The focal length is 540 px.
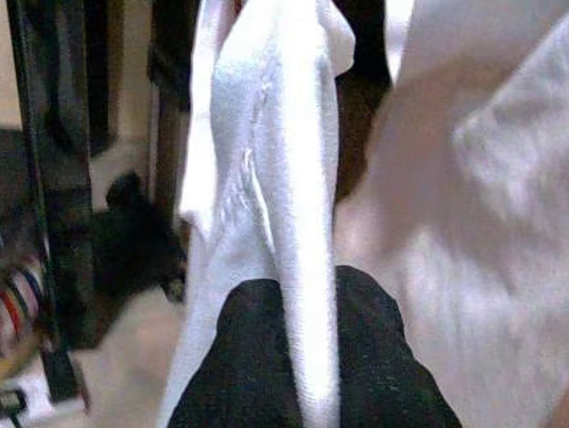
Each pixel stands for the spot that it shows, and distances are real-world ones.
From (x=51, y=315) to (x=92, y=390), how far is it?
143 millimetres

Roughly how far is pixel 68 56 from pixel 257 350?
645mm

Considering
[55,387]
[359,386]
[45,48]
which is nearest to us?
[359,386]

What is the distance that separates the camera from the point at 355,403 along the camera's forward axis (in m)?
0.06

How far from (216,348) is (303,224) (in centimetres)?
2.0

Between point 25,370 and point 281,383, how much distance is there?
0.91 meters

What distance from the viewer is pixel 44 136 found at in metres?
0.67

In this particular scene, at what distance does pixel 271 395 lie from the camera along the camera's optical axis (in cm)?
6.1

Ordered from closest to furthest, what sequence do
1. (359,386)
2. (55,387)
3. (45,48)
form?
(359,386)
(45,48)
(55,387)

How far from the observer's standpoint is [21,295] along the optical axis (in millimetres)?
810

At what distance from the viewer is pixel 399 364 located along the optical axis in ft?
0.22

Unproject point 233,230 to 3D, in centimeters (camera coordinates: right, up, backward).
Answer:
(-1.1, -0.4, -12.0)

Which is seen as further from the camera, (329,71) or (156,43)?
(156,43)

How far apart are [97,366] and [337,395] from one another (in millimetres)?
927

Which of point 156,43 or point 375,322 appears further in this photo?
point 156,43

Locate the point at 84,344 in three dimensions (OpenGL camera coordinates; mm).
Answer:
(-346, -226, -900)

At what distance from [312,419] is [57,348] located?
90.4cm

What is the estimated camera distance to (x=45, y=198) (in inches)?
28.48

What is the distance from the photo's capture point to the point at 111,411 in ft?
2.75

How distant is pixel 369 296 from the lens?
3.25 inches

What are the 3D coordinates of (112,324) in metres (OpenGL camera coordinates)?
(-0.317, -0.204, -0.963)

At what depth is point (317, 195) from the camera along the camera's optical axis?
7.0 cm

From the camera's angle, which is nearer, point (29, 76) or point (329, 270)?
point (329, 270)
